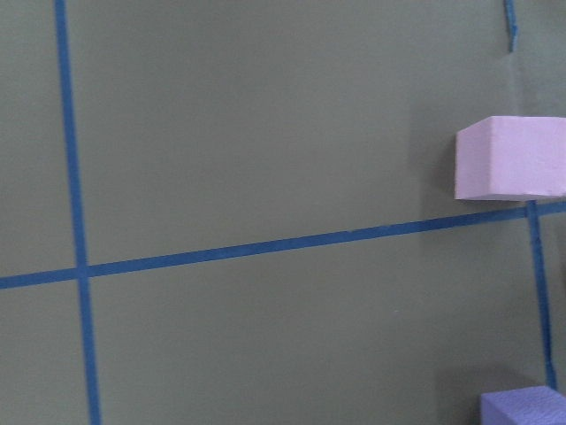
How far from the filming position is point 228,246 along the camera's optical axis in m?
0.362

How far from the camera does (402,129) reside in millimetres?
371

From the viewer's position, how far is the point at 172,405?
14.10 inches

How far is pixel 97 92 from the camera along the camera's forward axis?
14.22 inches

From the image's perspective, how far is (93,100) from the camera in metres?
0.361

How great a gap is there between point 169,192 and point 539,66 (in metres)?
0.356

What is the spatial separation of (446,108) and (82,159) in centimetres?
32.7

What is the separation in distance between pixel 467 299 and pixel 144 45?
0.366m

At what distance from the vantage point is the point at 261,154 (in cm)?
36.5

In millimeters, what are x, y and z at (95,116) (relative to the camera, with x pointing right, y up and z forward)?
(-165, 86, 361)

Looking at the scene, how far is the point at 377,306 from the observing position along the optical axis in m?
0.364

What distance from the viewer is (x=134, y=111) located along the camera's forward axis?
36.2 cm

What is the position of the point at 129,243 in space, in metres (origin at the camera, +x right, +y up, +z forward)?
(-0.134, -0.026, 0.359)

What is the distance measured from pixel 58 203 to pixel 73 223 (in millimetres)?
22

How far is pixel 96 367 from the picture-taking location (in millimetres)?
357

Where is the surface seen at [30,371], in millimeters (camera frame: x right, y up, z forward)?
(-219, -136, 355)

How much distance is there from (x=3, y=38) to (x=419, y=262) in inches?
16.49

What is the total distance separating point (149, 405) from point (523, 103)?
431 millimetres
